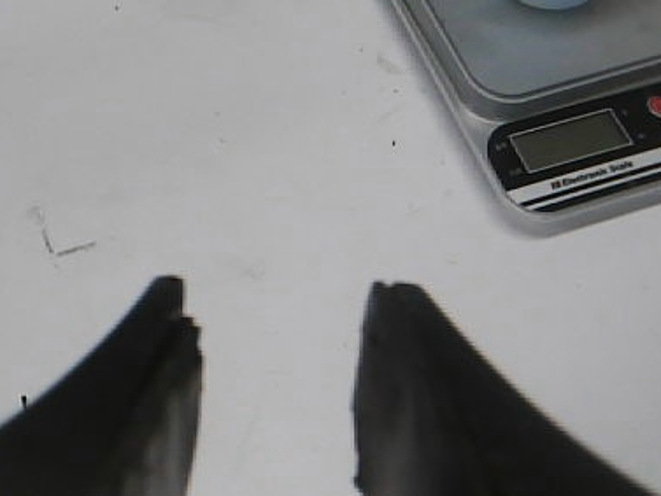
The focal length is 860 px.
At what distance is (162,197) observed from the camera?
1.280ft

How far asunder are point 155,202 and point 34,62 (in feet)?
0.335

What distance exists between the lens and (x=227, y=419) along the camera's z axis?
1.151 ft

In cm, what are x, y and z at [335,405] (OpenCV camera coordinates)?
(0.2, 6.3, 35.8)

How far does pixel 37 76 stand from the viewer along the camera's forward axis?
0.413m

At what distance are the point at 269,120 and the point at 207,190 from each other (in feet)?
0.159

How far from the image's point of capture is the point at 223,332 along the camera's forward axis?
0.366m

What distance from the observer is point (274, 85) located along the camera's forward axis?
42.3 cm

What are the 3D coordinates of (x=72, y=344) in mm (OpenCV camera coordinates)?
(-106, 39, 358)

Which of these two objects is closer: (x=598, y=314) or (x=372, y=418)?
(x=372, y=418)

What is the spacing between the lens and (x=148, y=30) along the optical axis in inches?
16.98

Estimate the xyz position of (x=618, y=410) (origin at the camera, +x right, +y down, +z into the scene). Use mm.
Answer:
(116, 65, 367)

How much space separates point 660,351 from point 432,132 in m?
0.139

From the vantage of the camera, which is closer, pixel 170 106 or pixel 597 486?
pixel 597 486

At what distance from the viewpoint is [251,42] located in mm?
434

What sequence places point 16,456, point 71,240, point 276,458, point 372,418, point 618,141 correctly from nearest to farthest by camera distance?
point 16,456, point 372,418, point 276,458, point 71,240, point 618,141

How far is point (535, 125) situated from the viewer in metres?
0.400

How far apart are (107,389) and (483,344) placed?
298mm

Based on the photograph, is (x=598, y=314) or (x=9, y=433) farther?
(x=598, y=314)

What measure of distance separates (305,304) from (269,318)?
17 millimetres

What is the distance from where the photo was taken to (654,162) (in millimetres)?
400

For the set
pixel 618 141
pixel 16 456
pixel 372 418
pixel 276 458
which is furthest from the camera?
pixel 618 141
